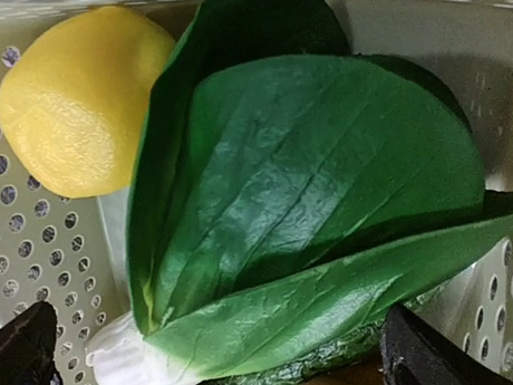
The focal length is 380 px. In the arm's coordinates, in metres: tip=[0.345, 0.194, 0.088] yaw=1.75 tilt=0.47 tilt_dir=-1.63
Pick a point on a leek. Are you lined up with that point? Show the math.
Leek: pixel (307, 193)
Going straight down, the gripper lands at: (229, 317)
Gap right in the picture ≈ 0.015 m
Gap up in the picture ≈ 0.039 m
Picture right, in the arm's axes = (cos(yaw), sin(yaw)) = (cos(1.75), sin(1.75)) = (-0.178, 0.984)
Picture up, in the arm's axes = (-sin(yaw), cos(yaw)) = (-0.984, -0.178)
Move = gap right × picture right + gap up × picture up = 0.015 × (-0.178, 0.984) + 0.039 × (-0.984, -0.178) = (-0.041, 0.008) m
Goal = tip + move = (0.345, 0.194) + (-0.041, 0.008) = (0.304, 0.202) m
Length of the move = √((-0.041)² + 0.008²) = 0.042 m
Lined up (within 0.02 m)? 0.042 ≥ 0.02, so no
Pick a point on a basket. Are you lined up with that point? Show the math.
Basket: pixel (17, 227)
Going straight down, the gripper lands at: (229, 317)
Gap right in the picture ≈ -0.115 m
Gap up in the picture ≈ -0.012 m, after correcting for the viewing angle (in raw pixels, the point is above the landing spot)
Picture right, in the arm's axes = (cos(yaw), sin(yaw)) = (cos(1.75), sin(1.75)) = (-0.178, 0.984)
Picture up, in the arm's axes = (-sin(yaw), cos(yaw)) = (-0.984, -0.178)
Move = gap right × picture right + gap up × picture up = -0.115 × (-0.178, 0.984) + (-0.012) × (-0.984, -0.178) = (0.032, -0.111) m
Goal = tip + move = (0.345, 0.194) + (0.032, -0.111) = (0.377, 0.083) m
Length of the move = √(0.032² + (-0.111)²) = 0.116 m
Lined up (within 0.02 m)? 0.116 ≥ 0.02, so no
